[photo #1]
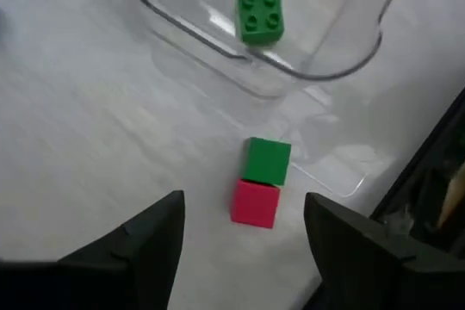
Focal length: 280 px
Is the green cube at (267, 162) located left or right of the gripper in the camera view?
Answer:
right
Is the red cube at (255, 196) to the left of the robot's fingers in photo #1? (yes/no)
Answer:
no
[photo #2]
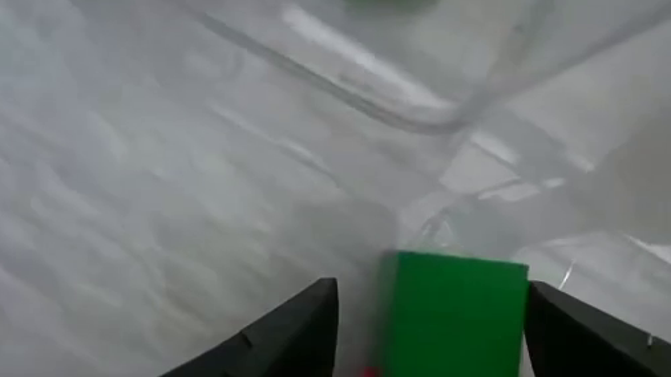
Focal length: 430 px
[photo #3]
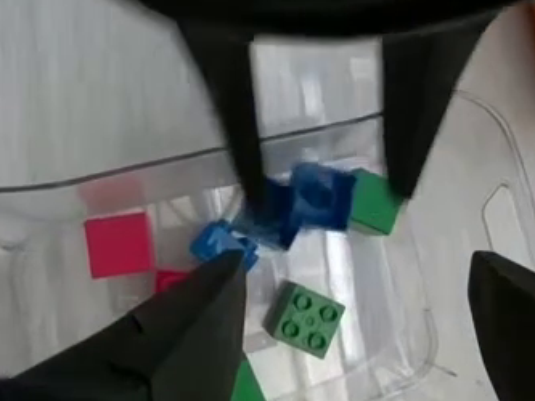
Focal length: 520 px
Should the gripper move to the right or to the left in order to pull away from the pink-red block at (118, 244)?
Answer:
right
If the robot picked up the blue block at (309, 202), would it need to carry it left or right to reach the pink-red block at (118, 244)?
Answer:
left
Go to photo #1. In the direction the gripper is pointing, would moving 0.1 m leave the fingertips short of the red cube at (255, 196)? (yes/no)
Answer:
no
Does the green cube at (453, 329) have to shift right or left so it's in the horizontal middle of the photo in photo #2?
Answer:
left
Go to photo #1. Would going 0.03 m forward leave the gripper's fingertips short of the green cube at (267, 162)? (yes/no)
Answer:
yes
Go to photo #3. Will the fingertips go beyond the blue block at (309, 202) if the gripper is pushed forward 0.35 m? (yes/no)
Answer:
yes
